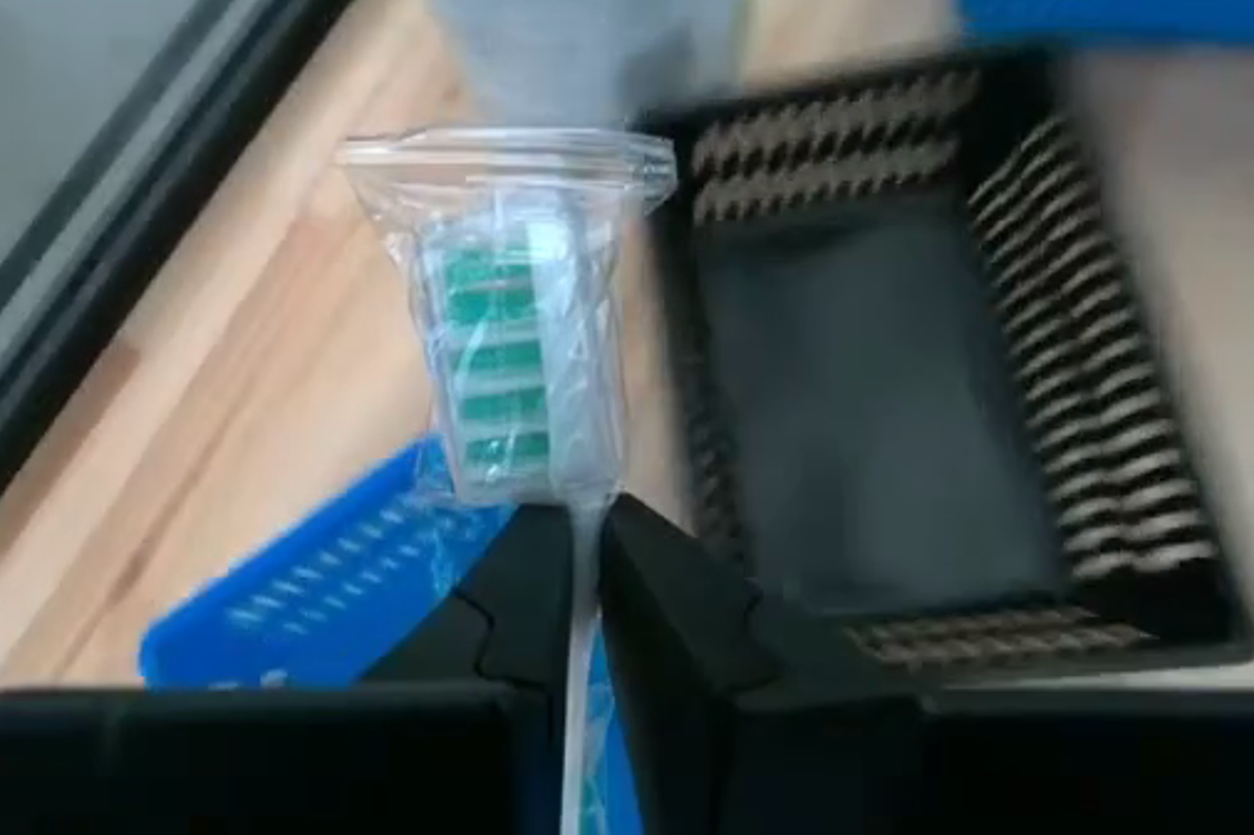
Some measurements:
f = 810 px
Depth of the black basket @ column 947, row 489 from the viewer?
approximately 8.8 inches
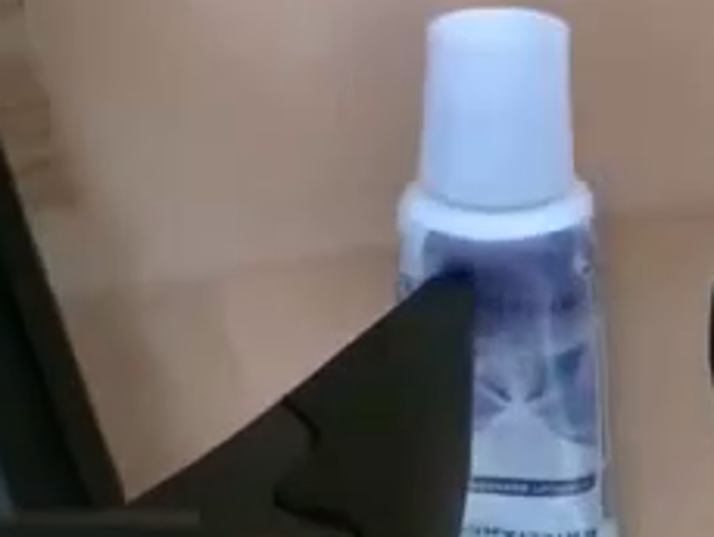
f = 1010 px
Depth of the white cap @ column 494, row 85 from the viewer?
approximately 4.7 inches
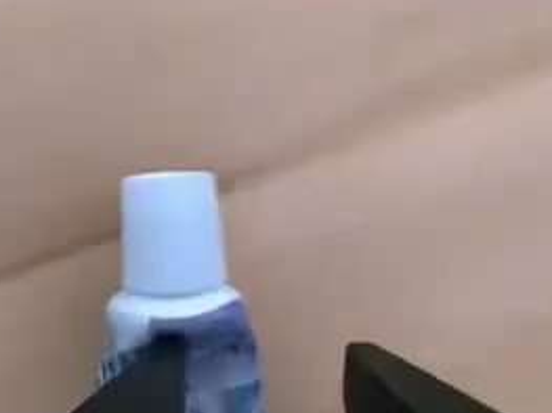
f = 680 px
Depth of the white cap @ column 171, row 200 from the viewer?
approximately 4.4 inches
